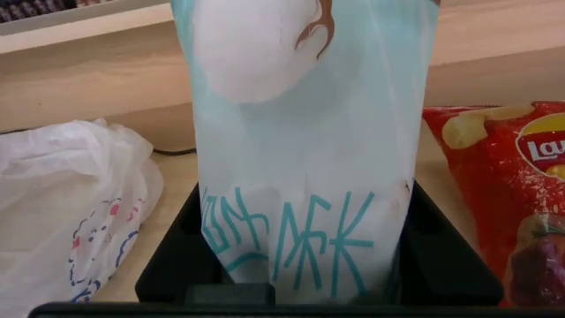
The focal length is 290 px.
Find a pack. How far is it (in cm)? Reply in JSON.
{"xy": [305, 150], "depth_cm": 6.8}
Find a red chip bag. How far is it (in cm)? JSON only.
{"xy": [508, 194], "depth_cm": 19.9}
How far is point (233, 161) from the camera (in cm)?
7.1
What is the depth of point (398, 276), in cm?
7.9
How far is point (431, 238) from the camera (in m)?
0.077
